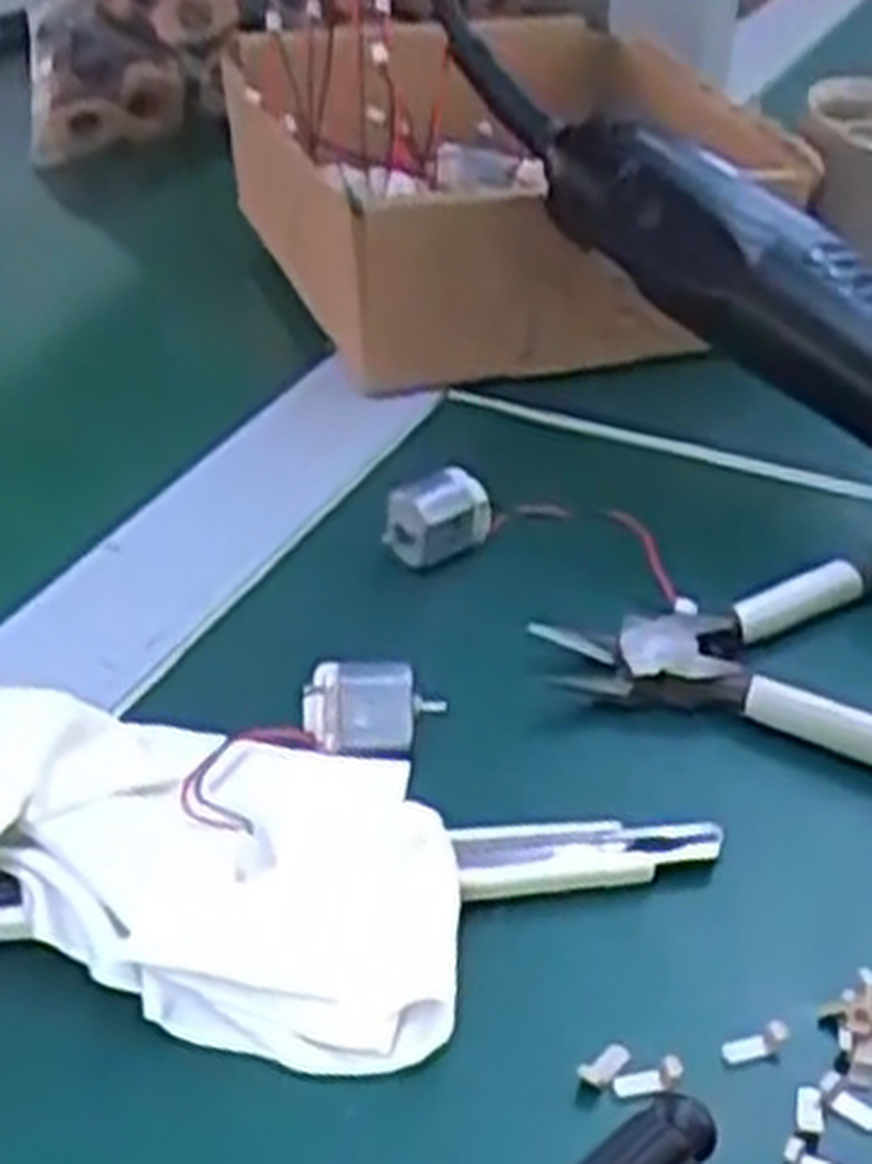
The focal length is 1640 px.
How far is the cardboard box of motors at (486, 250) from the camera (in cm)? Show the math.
Opposite edges: (238, 208), (820, 164)
Real size ≈ 19.4 cm
Size in pixels = √((820 - 238)² + (208 - 164)²) = 584 px
Distance = focal length · real size / size in pixels = 1640 · 19.4 / 584 = 54.5 cm
